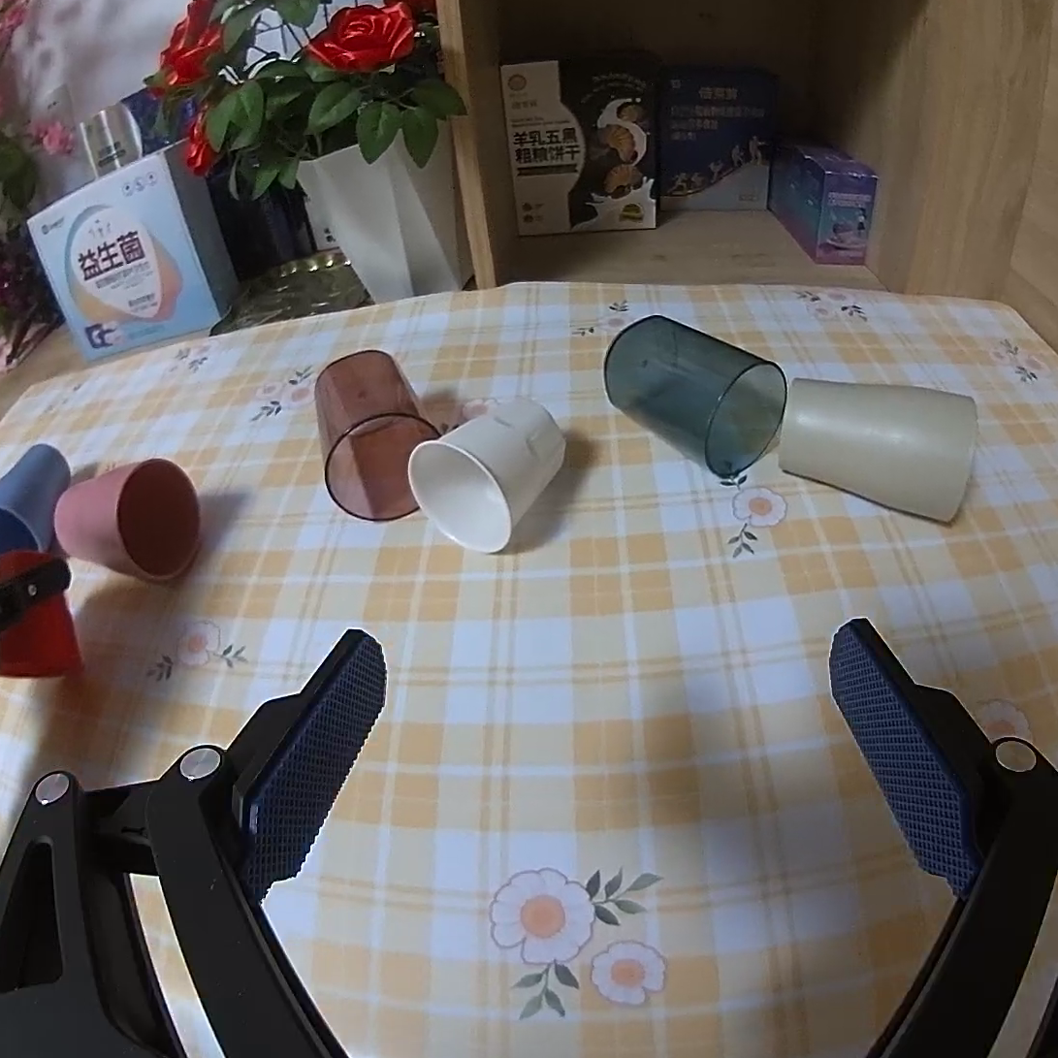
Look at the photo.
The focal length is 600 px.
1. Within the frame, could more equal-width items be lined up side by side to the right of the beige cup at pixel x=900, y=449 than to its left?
no
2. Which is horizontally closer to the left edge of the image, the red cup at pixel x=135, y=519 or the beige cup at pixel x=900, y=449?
the red cup
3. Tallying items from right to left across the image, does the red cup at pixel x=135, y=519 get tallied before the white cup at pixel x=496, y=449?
no
